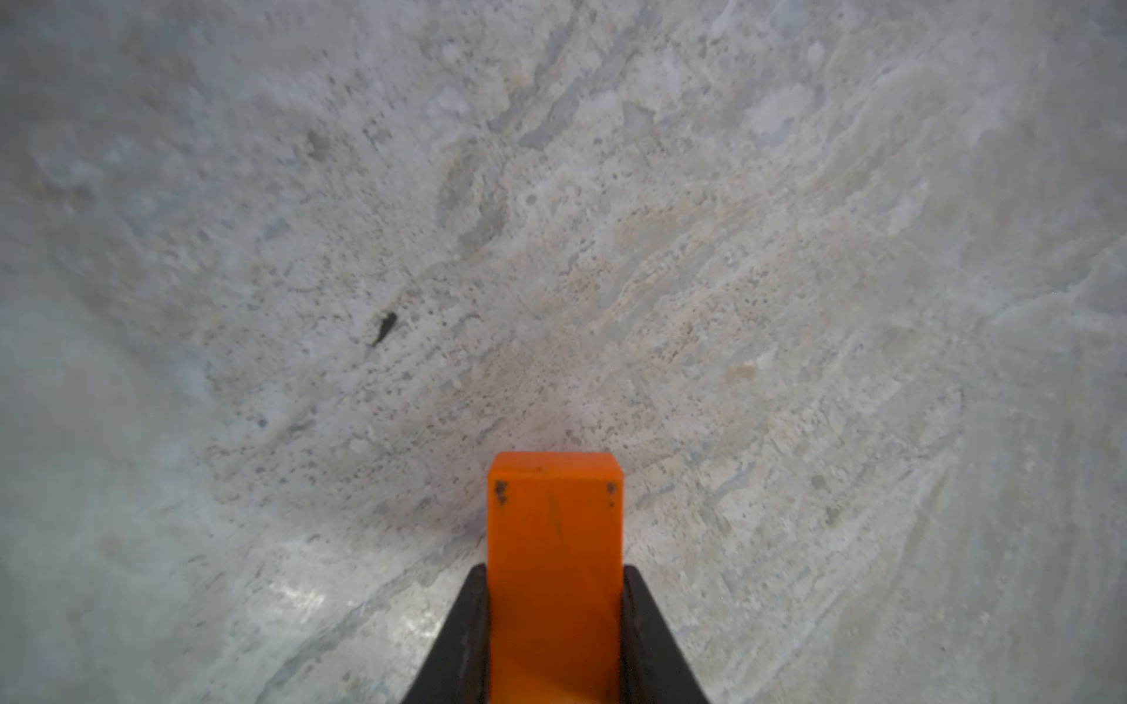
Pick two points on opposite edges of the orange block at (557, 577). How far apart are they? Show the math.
Physical span: about 2.8 cm
Opposite edges: (487, 577), (622, 578)
Span in pixels = sqrt((622 - 487)^2 + (578 - 577)^2) = 135 px
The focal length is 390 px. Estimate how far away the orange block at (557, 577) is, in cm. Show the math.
Depth = focal length * physical span / span in pixels = 390 * 2.8 / 135 = 8.1 cm
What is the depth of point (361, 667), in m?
0.106
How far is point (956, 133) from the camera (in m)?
0.131
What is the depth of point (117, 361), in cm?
8.8
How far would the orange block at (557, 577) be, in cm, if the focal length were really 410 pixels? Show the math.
Depth = focal length * physical span / span in pixels = 410 * 2.8 / 135 = 8.5 cm
